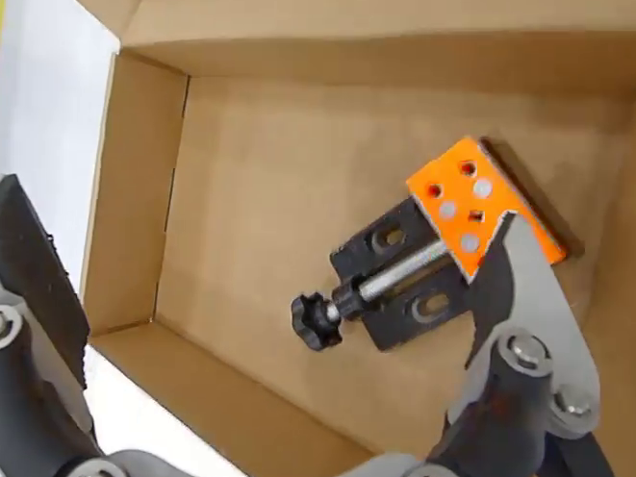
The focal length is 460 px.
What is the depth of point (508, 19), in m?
0.15
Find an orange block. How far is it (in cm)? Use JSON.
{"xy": [463, 192], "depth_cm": 17.8}
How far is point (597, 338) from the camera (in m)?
0.17
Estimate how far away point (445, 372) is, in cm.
23.2
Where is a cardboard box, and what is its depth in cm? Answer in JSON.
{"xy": [274, 108], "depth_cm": 30.4}
